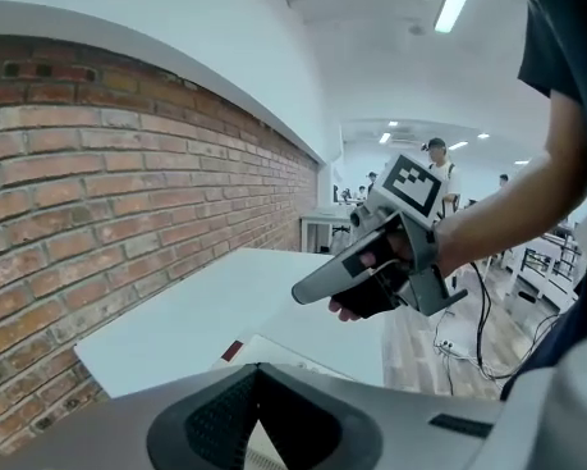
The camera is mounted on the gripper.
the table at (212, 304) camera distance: 461 millimetres
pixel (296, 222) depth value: 1948 millimetres
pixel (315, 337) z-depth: 368 millimetres
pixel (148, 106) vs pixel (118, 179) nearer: pixel (118, 179)
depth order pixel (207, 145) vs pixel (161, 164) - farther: pixel (207, 145)
